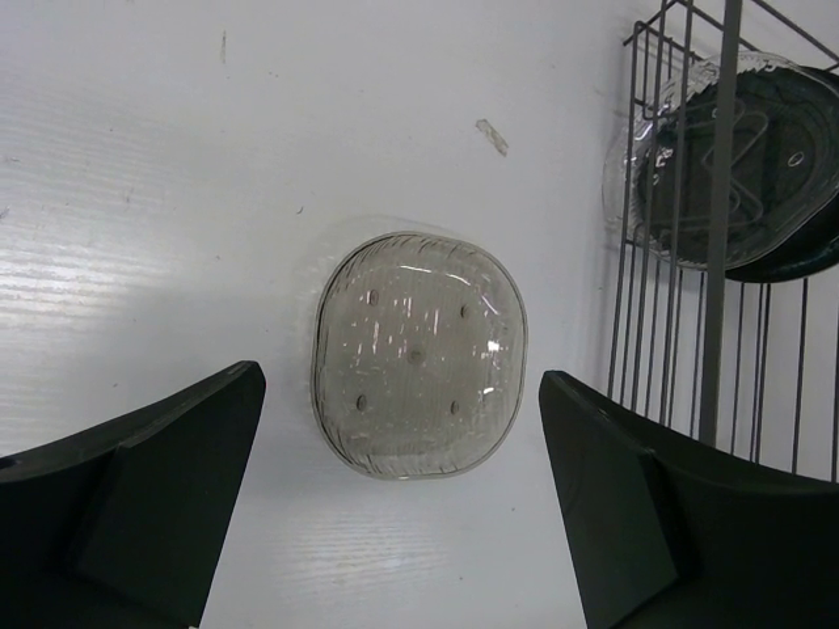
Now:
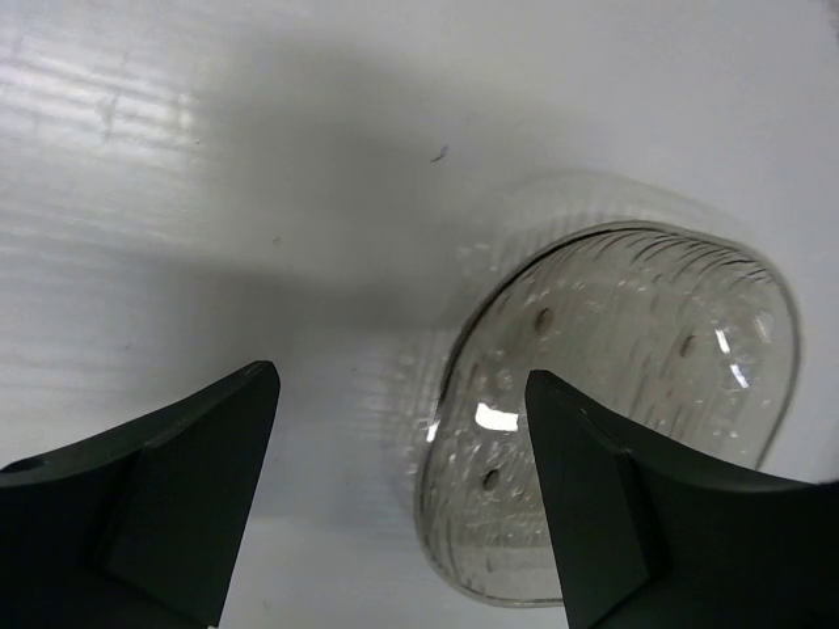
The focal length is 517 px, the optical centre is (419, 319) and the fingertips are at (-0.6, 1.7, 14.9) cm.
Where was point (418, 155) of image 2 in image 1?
[289, 211]
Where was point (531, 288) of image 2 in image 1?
[356, 273]
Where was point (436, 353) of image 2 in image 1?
[310, 319]
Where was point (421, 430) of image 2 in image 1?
[308, 368]
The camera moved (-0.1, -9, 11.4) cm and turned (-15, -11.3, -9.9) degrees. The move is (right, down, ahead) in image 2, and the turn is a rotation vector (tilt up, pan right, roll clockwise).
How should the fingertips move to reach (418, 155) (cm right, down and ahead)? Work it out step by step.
In image 1: (289, 211)
Lens distortion: small
Without the rotation = (289, 211) rotated by (15, 11.3, 9.9) degrees = (420, 49)
Shift in y = 49 - 155 = -106 px
Pixels from centre = 49 - 319 = -270 px
Depth = (focal length · move down - pixels from centre · move ahead) / shift = (517 · (-9) - (-270) · 11.4) / (-106) = (-4653 - (-3078)) / (-106) = -1575 / (-106) = 14.9 cm
Right of the camera = (x - centre x) · depth / focal length = (418 - 419) · 14.9 / 517 = 0.0 cm
Down from the camera = (y - centre y) · depth / focal length = (155 - 319) · 14.9 / 517 = -4.7 cm
From the fingertips = (right, down, depth) - fingertips = (0.0, -4.7, 14.9) - (-0.6, 1.7, 14.9) = (0.6, -6.4, 0.0) cm
Between the fingers? no
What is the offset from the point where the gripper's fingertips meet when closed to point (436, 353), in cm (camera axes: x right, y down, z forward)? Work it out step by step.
In image 1: (310, 319)
Lens distortion: small
Without the rotation = (310, 319) rotated by (15, 11.3, 9.9) degrees = (425, 172)
Shift in y = 172 - 353 = -181 px
Pixels from centre = 172 - 319 = -147 px
Depth = (focal length · move down - pixels from centre · move ahead) / shift = (517 · (-9) - (-147) · 11.4) / (-181) = (-4653 - (-1675.8)) / (-181) = -2977.2 / (-181) = 16.4 cm
Right of the camera = (x - centre x) · depth / focal length = (436 - 419) · 16.4 / 517 = 0.5 cm
Down from the camera = (y - centre y) · depth / focal length = (353 - 319) · 16.4 / 517 = 1.1 cm
From the fingertips = (right, down, depth) - fingertips = (0.5, 1.1, 16.4) - (-0.6, 1.7, 14.9) = (1.1, -0.6, 1.5) cm
Between the fingers? maybe
